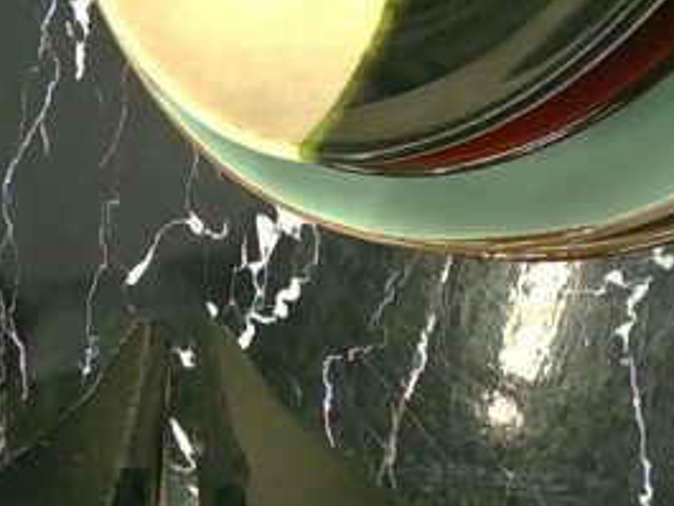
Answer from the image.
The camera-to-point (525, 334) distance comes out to 9.2 inches.
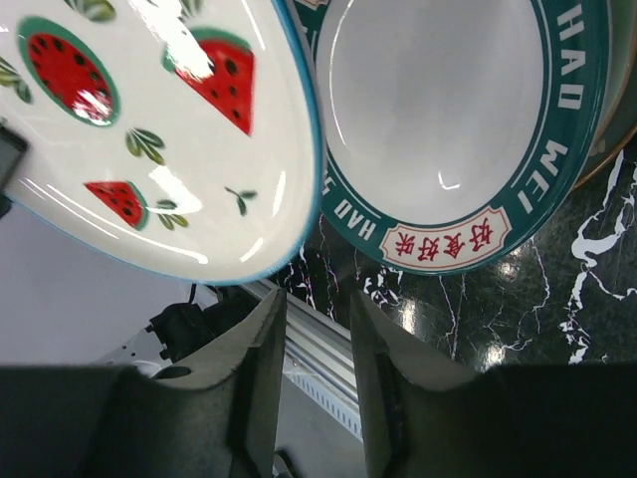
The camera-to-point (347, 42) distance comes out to 9.8 inches.
